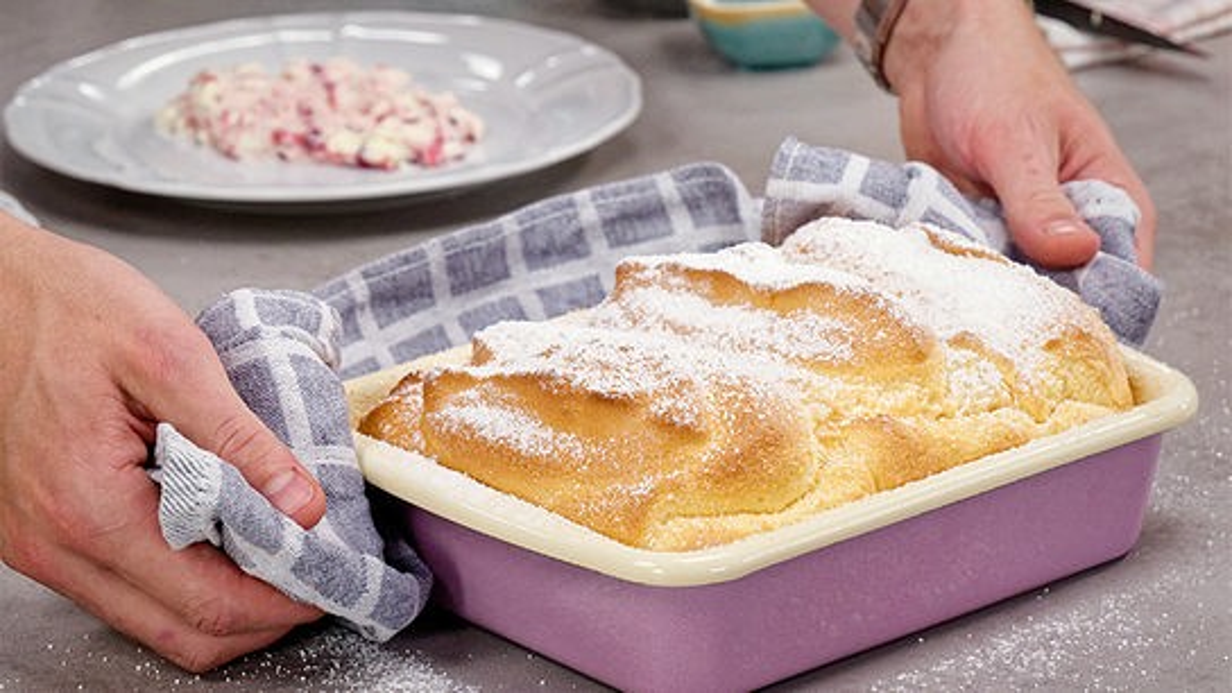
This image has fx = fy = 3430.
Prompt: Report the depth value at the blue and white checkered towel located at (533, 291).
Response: 120.9 centimetres

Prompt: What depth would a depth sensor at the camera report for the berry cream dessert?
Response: 146.1 centimetres

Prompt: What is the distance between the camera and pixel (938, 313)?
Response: 104.4 centimetres

